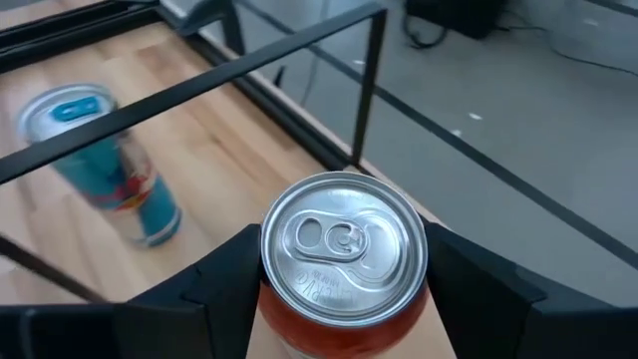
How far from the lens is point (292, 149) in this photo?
1.111 ft

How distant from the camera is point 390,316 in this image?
93mm

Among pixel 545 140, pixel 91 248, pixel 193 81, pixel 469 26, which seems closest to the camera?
pixel 193 81

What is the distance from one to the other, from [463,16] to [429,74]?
1.963 ft

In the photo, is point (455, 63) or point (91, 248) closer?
point (91, 248)

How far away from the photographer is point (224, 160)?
0.328 metres

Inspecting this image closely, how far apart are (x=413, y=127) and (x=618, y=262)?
91.2 centimetres

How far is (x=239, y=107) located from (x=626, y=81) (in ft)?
7.654

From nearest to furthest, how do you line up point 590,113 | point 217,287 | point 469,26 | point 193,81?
point 217,287
point 193,81
point 590,113
point 469,26

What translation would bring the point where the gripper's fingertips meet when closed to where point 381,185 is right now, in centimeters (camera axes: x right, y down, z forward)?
(1.2, -1.7, 0.6)

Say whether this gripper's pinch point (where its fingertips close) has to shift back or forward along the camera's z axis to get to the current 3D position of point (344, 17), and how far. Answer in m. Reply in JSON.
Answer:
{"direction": "forward", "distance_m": 0.055}

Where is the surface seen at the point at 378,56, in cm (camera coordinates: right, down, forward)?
(3.8, -7.6, 19.7)

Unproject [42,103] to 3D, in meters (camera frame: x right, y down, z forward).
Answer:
(-0.156, -0.044, 0.180)

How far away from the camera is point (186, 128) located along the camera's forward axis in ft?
1.156

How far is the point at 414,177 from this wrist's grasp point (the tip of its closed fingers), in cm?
129.8

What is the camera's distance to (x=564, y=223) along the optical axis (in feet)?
4.013

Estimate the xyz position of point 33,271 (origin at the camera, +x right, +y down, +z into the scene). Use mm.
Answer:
(-118, 38, 132)

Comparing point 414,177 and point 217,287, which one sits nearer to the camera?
point 217,287

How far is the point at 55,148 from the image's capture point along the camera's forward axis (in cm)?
10.8

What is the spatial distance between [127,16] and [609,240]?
1622 mm

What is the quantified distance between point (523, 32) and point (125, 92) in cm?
243.3

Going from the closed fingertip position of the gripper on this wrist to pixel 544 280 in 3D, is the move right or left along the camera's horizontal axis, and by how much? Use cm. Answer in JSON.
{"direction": "right", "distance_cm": 3.7}

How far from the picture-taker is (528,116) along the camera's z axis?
1583 millimetres

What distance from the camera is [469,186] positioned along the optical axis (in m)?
1.320

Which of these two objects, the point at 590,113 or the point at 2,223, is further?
the point at 590,113

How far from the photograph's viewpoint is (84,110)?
0.597 feet

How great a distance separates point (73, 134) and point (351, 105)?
1543 mm
